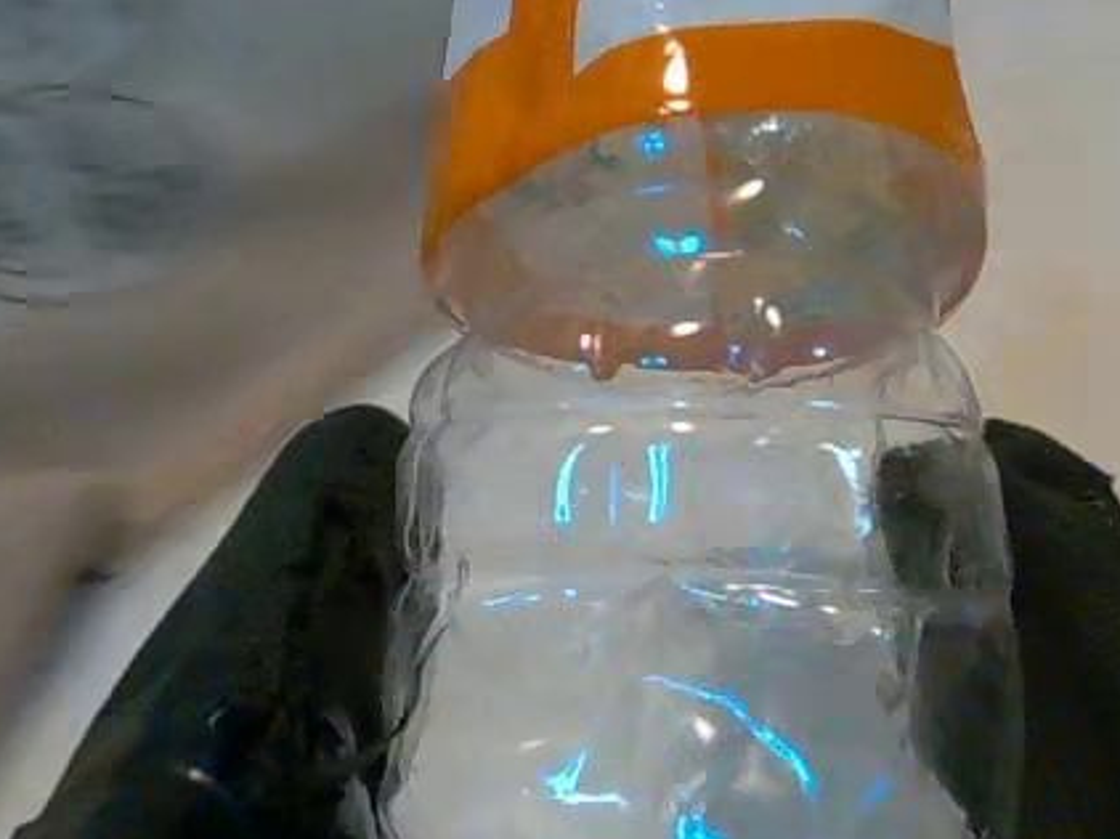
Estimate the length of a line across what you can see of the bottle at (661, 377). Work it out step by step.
Real size ~ 4.3 cm
Edge pixels: (423, 377), (967, 377)
Apparent size = 967 - 423 = 544 px
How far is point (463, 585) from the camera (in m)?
0.08
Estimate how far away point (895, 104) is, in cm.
7.6
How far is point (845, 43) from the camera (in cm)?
7.5
